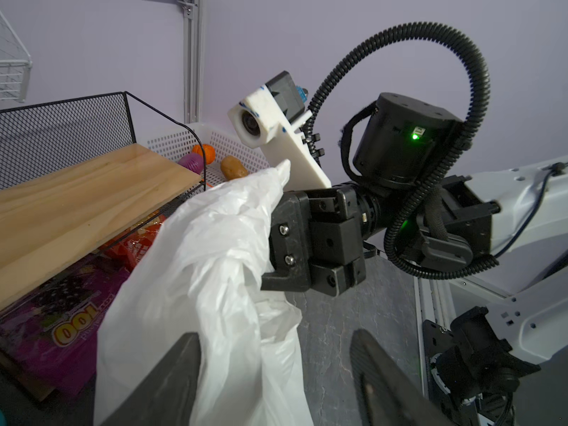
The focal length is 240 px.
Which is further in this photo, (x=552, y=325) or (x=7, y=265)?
(x=552, y=325)

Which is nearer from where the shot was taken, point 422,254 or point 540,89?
point 422,254

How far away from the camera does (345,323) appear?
46.3cm

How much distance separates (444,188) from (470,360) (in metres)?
0.27

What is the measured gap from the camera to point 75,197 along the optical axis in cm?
29.5

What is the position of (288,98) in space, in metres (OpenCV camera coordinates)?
(0.003, -0.076, 0.170)

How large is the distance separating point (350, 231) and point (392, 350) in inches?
15.51

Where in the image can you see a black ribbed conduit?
(471, 73)

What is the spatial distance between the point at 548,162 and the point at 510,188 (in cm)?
4.9

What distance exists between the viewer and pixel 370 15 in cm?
49.1

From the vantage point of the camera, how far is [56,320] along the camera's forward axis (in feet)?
0.89

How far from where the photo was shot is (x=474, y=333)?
0.36 m

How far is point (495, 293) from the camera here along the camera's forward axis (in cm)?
64.7

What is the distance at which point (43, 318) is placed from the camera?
0.27 metres

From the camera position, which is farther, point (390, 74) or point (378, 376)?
point (390, 74)

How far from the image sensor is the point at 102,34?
425mm

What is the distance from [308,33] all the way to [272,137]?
497 mm

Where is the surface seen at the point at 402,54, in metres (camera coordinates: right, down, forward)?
(0.242, -0.305, 0.503)
